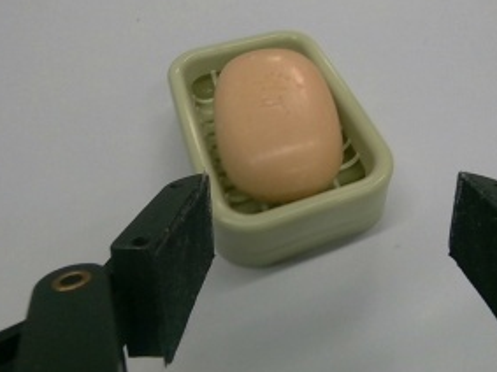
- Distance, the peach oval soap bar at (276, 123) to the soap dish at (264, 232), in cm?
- 4.7 centimeters
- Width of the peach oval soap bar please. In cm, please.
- 5.5 centimeters
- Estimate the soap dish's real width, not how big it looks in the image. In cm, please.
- 8.3 centimeters
